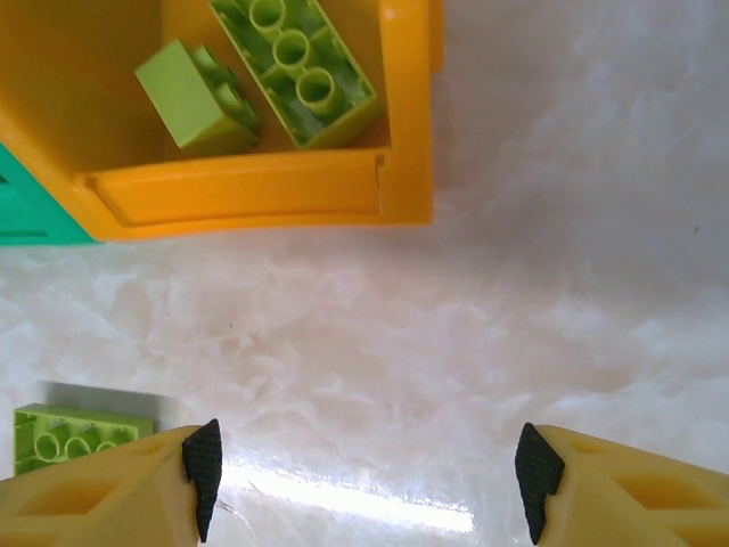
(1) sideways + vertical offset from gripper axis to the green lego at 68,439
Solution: Left by 130 mm; down by 75 mm
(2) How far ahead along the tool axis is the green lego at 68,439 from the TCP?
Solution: 76 mm
